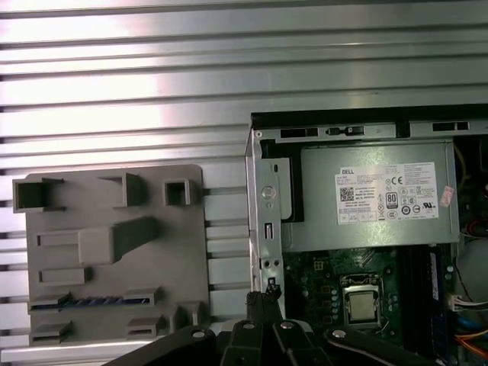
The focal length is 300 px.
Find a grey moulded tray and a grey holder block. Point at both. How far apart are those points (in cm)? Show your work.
Grey moulded tray: at (117, 251), depth: about 24.1 cm
Grey holder block: at (102, 245), depth: about 23.1 cm
Gap in the image plane: about 1.0 cm
Depth gap = 24.1 - 23.1 = 1.0 cm
Straight-line distance = sqrt(gap in the image plane^2 + depth gap^2) = sqrt(1.0^2 + 1.0^2) = 1.4 cm
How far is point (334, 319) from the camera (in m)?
0.355
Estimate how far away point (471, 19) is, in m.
0.394
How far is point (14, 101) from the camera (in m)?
0.379
